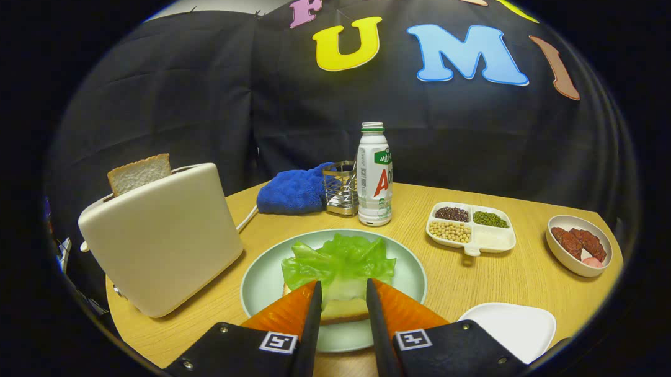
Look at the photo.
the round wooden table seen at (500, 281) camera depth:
165 mm.
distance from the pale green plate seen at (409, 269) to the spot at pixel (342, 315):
103 mm.
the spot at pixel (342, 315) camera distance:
140 mm.
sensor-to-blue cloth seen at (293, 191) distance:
440 mm.
